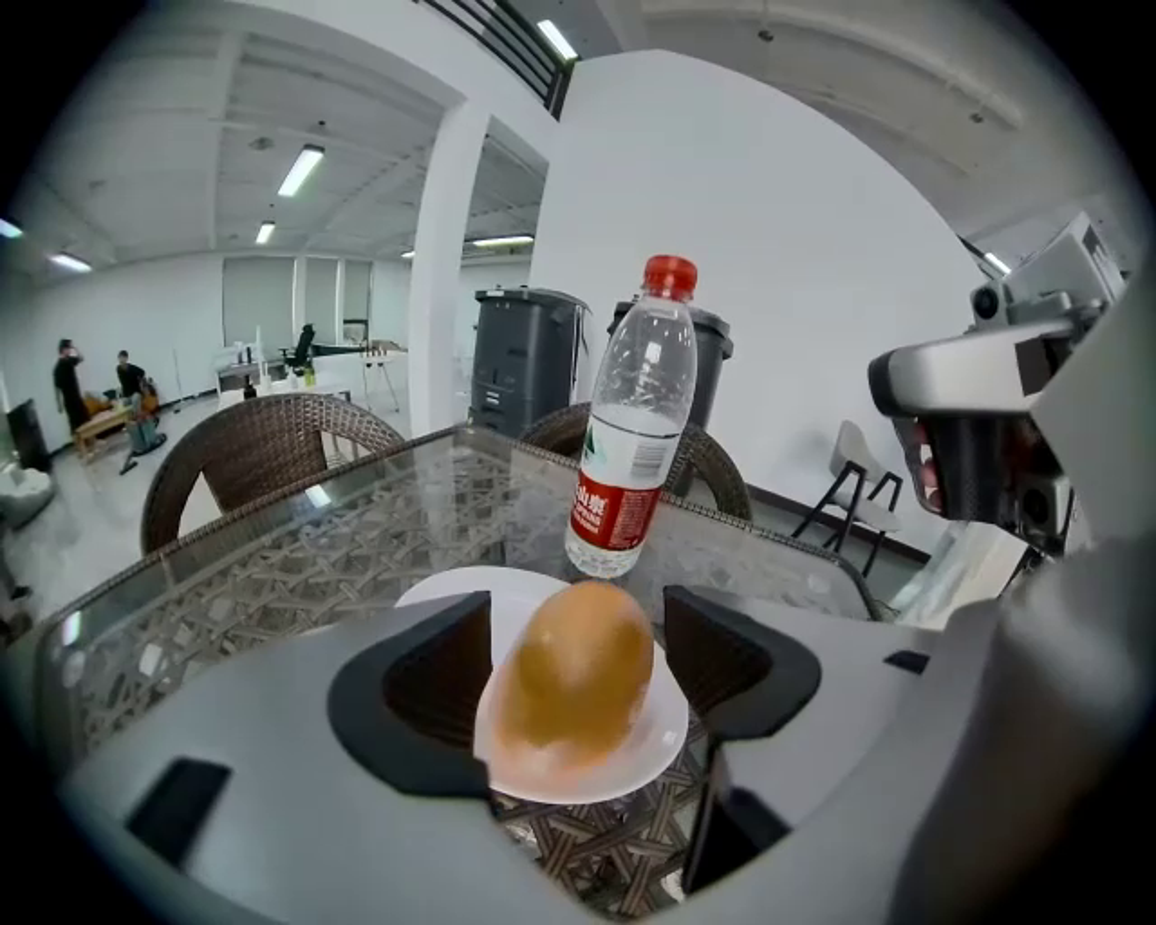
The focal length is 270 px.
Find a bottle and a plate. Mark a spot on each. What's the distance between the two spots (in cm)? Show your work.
Bottle: pixel (627, 450), depth ≈ 16.1 cm
Plate: pixel (528, 593), depth ≈ 17.4 cm
Difference in the image plane ≈ 11.6 cm
Depth difference = 17.4 − 16.1 = 1.3 cm
Distance = √(difference in the image plane² + depth difference²) = √(11.6² + 1.3²) = 11.7 cm
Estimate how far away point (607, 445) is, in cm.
16.3
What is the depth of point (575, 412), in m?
0.69
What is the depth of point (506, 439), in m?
0.41
